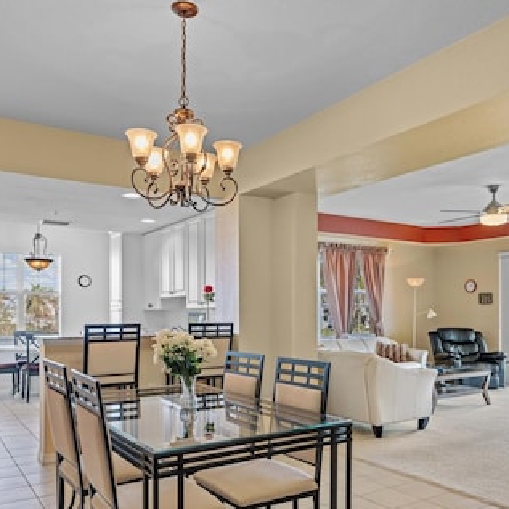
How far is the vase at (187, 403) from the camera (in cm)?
288.1
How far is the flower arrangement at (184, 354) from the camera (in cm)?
283.2
